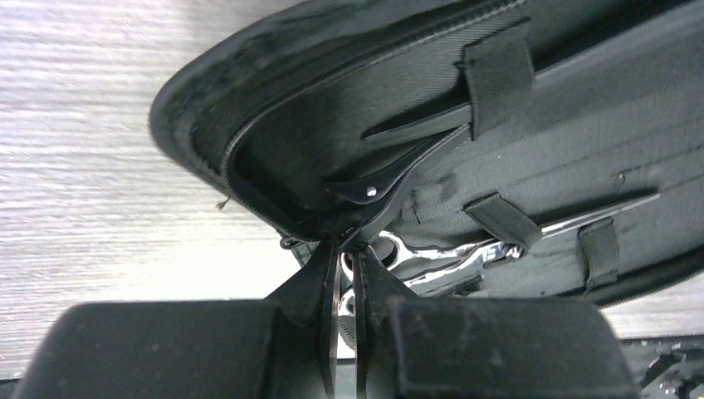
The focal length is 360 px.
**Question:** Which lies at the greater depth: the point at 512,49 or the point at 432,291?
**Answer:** the point at 432,291

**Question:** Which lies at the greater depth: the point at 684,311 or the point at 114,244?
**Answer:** the point at 684,311

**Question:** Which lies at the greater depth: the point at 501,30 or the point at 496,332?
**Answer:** the point at 501,30

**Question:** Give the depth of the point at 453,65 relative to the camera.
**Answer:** 11.3 centimeters

